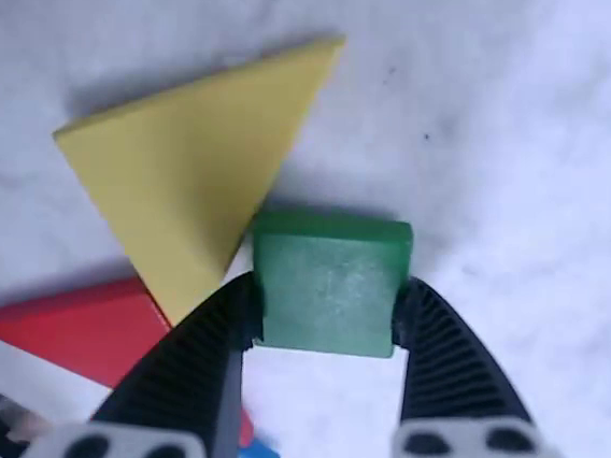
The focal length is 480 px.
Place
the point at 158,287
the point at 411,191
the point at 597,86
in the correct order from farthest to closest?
the point at 158,287
the point at 411,191
the point at 597,86

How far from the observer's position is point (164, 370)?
94 millimetres

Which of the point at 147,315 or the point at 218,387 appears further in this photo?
the point at 147,315

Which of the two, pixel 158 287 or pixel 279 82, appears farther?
pixel 158 287

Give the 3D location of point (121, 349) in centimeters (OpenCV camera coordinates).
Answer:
(-5.5, 3.6, 14.8)

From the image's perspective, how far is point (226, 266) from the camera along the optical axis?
0.122 metres

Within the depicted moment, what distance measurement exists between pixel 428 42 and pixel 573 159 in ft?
0.127

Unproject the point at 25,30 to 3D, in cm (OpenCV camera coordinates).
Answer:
(-6.2, -4.4, 10.9)

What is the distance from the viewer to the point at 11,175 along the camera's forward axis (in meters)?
0.132

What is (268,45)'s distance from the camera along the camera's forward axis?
99 millimetres

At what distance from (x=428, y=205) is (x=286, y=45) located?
4.7 centimetres

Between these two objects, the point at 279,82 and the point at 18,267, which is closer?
the point at 279,82

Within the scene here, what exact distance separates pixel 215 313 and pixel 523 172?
0.074 metres

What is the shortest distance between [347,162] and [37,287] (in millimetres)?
107

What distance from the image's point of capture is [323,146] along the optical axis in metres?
0.109

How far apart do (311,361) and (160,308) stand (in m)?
0.047

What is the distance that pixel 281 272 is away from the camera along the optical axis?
0.380ft

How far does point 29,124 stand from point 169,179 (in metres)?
0.041

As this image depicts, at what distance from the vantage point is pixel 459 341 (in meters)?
0.100

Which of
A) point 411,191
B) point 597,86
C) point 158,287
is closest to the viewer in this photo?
point 597,86

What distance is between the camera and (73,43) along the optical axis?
10.8 cm

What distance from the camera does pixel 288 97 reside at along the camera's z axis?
96 mm

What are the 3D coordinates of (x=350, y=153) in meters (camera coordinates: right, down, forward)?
(0.010, -0.017, 0.108)
